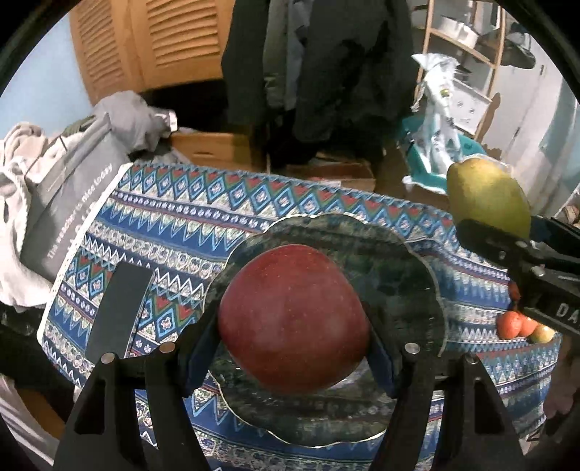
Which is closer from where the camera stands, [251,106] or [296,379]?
[296,379]

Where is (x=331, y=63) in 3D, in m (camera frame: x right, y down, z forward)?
(0.085, -0.354, 0.322)

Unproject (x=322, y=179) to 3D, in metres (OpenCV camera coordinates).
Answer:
(0.107, -0.203, 0.678)

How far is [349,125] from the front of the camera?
20.90 inches

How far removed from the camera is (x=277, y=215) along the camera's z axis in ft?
1.007

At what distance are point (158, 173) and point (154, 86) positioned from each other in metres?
0.485

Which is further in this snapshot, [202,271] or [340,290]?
[202,271]

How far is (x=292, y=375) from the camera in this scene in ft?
0.224

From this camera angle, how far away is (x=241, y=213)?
1.015 ft

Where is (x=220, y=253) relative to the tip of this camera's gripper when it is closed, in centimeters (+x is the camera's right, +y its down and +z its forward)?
(-9.0, -2.2, 15.5)

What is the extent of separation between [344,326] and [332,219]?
0.661 feet

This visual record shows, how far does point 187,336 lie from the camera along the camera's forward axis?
0.074 metres

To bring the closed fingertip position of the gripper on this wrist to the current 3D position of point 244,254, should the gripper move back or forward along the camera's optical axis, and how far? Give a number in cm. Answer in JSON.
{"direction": "forward", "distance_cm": 14.1}

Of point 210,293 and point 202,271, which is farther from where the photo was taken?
point 202,271

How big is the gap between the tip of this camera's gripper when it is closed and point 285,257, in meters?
0.052

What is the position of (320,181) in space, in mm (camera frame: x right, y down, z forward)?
(95, -187, 645)

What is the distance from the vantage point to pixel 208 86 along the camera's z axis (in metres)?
0.636

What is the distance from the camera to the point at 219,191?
1.044 feet

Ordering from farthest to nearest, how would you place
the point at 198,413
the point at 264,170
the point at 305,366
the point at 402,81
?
the point at 264,170
the point at 402,81
the point at 198,413
the point at 305,366

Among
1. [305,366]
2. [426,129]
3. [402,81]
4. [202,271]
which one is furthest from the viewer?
[426,129]

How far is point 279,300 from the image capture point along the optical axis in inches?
2.91

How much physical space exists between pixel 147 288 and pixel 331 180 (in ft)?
1.870

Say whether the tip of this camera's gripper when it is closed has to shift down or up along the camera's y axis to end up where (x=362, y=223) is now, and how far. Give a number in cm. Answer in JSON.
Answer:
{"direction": "up", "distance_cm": 5.8}

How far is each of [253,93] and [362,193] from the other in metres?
0.369

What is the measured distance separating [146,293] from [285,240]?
0.200 metres

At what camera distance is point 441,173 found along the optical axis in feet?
1.511

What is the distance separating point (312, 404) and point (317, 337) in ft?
0.600
